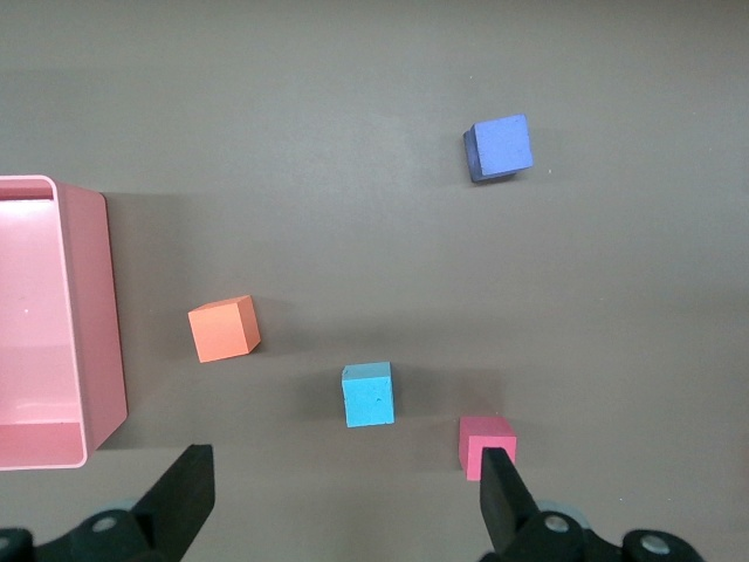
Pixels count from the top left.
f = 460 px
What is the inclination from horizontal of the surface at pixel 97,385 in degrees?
85
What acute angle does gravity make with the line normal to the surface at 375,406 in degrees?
1
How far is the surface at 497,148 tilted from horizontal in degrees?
3
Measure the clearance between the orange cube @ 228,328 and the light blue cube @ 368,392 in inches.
4.3
